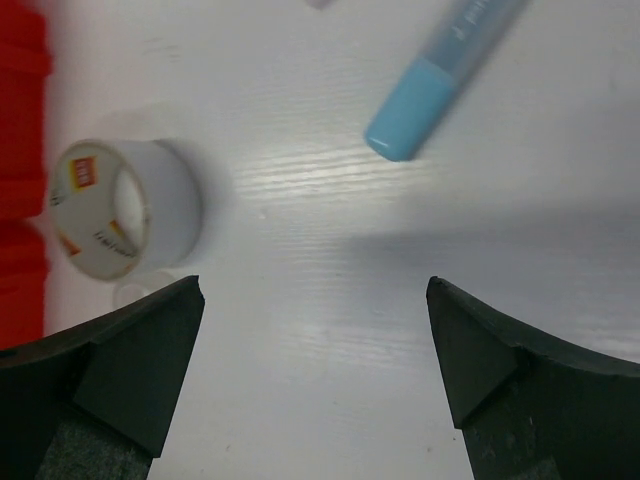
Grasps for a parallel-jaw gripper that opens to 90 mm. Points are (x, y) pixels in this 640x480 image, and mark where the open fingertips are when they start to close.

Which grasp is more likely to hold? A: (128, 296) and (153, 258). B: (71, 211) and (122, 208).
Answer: B

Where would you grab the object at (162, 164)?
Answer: [[133, 228], [159, 301]]

